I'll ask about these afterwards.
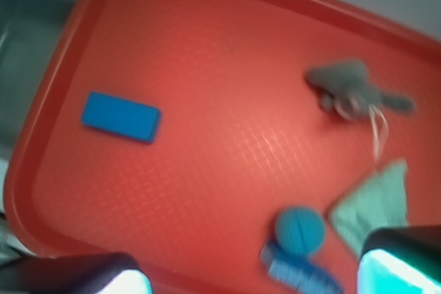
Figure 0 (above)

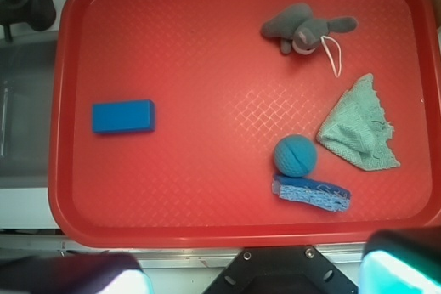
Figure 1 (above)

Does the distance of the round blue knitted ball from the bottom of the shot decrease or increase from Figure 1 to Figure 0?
decrease

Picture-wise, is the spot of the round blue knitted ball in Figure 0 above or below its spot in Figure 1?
below

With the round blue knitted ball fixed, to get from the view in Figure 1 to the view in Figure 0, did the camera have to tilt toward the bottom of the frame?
no

